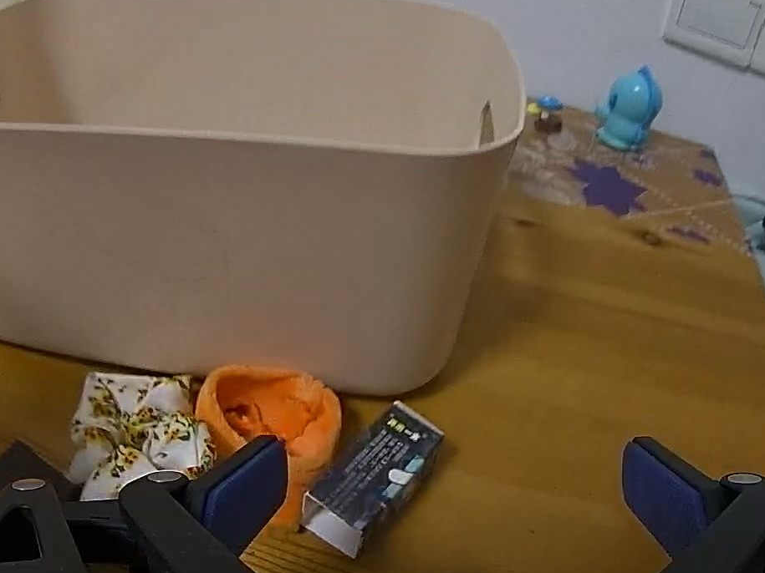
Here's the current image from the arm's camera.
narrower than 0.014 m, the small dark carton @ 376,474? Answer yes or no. no
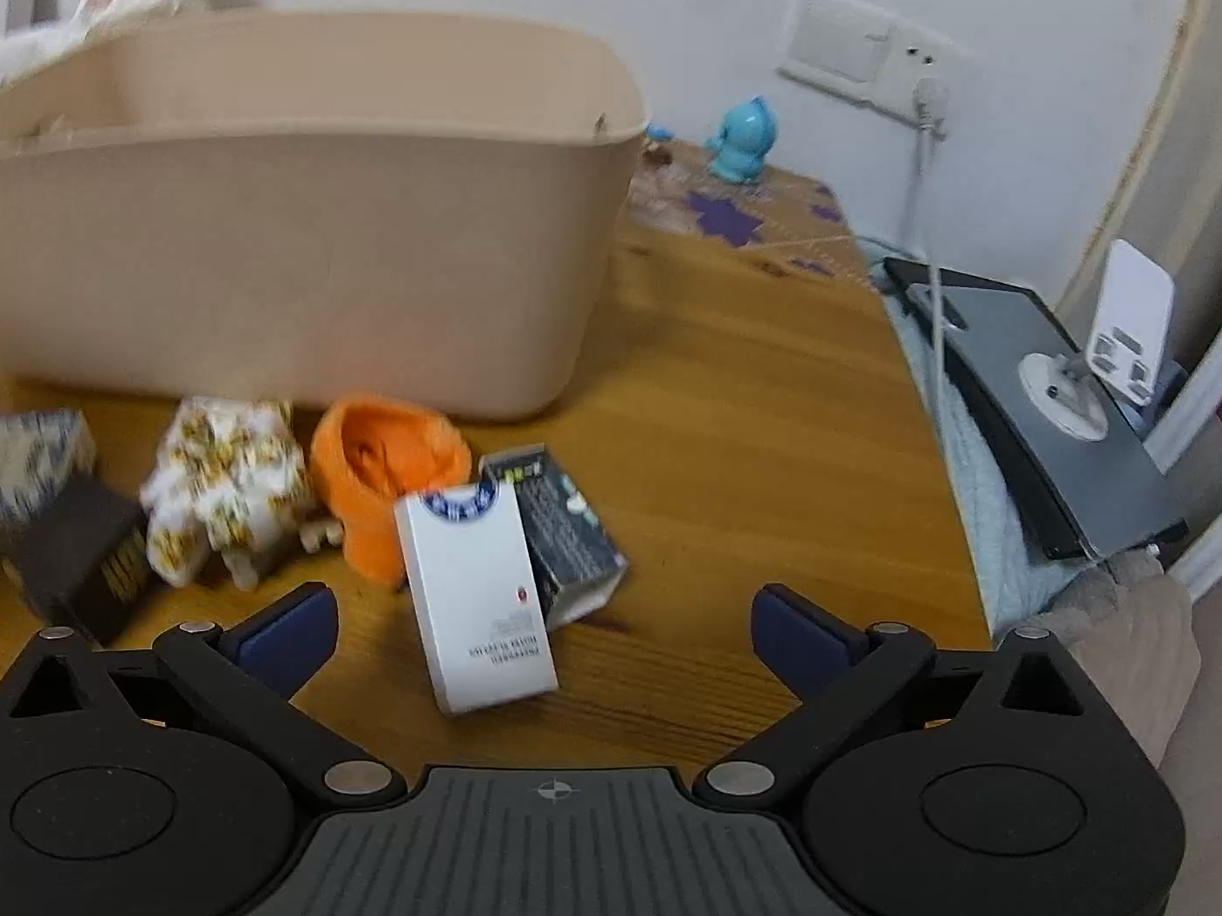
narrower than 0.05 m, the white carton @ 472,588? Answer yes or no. yes
